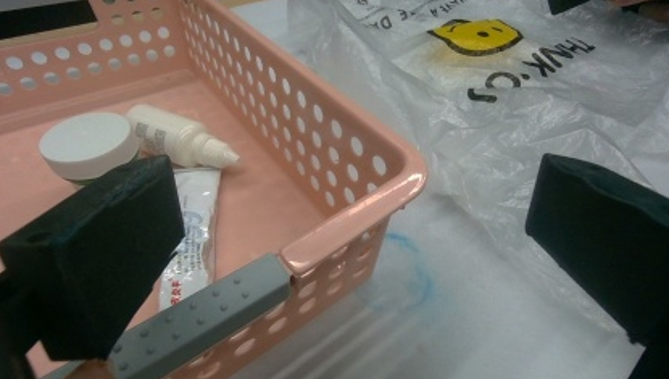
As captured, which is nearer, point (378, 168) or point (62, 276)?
point (62, 276)

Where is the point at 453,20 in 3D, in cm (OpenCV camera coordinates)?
(13.8, -19.6, 40.2)

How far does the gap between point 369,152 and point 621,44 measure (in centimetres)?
42.0

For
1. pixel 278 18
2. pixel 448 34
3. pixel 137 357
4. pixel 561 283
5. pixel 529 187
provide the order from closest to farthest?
1. pixel 137 357
2. pixel 561 283
3. pixel 529 187
4. pixel 448 34
5. pixel 278 18

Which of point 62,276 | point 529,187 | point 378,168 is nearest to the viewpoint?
point 62,276

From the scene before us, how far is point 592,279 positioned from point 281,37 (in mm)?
378

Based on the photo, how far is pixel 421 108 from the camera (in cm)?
29.5

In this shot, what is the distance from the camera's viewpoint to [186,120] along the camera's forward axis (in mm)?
227

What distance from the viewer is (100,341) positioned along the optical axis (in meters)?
0.059

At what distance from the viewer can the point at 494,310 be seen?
7.03 inches

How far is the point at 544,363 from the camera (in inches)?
6.37

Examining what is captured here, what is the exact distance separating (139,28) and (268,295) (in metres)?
0.286

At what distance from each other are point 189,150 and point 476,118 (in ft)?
0.733

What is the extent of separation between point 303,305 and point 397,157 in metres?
0.075

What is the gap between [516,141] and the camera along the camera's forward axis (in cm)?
27.2

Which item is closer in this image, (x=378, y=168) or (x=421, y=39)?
(x=378, y=168)

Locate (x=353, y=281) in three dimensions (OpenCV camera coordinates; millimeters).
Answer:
(10, 45, 172)

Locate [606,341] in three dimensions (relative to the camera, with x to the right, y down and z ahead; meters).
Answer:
(0.134, 0.075, 0.170)

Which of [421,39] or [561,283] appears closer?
[561,283]

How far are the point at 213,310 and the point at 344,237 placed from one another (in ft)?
0.136

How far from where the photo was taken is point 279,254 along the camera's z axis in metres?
0.102

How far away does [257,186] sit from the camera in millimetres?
229

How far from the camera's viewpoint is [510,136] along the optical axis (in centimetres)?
27.6
